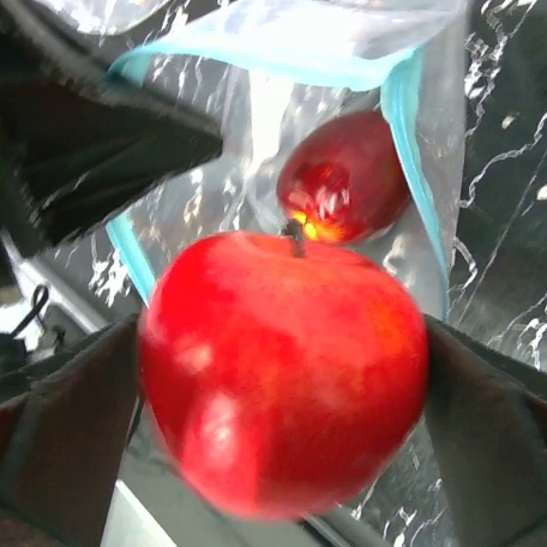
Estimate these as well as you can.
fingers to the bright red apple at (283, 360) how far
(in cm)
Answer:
about 4.6 cm
